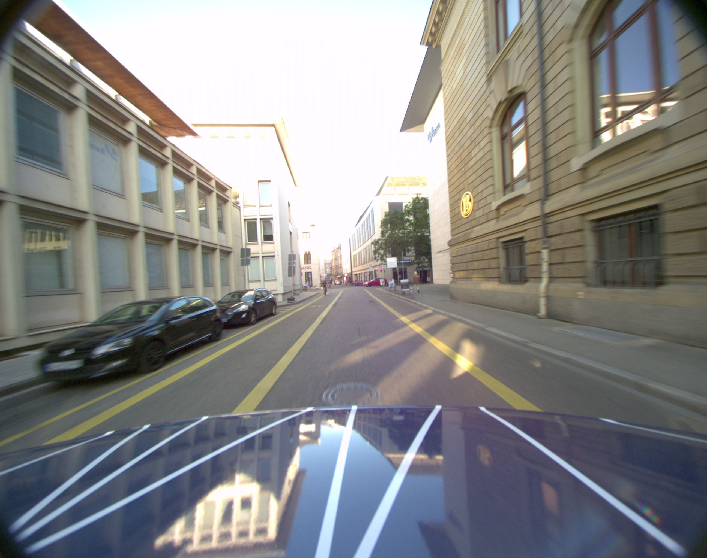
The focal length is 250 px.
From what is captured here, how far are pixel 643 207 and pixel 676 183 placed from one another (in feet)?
2.19

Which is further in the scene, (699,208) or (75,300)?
(75,300)

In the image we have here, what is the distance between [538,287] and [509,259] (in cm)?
213

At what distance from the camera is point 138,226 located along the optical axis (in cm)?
1017

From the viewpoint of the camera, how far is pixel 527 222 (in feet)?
25.4

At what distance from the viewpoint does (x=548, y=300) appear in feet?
23.3

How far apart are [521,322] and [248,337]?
8.52m

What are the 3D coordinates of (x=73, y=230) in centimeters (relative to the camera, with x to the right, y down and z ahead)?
(-919, -168, 810)

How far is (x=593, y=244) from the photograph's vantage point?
5.96m

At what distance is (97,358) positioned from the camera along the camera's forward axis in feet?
13.8

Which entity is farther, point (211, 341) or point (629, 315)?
point (211, 341)

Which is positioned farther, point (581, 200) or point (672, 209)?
point (581, 200)

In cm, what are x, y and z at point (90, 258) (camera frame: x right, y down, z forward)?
(-879, -77, 827)

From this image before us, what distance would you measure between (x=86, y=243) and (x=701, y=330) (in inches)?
599

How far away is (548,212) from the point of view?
696cm

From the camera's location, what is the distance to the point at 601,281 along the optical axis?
19.5 feet

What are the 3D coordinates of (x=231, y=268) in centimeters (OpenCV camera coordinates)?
(-896, -98, 1797)

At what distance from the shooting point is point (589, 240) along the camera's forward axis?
6000 mm

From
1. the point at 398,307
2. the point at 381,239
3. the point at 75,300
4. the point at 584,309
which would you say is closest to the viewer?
the point at 584,309

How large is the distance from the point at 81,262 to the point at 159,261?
11.4 feet

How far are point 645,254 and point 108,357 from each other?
1070 cm

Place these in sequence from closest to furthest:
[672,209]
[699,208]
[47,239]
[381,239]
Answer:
[699,208], [672,209], [47,239], [381,239]

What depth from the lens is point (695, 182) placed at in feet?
13.2
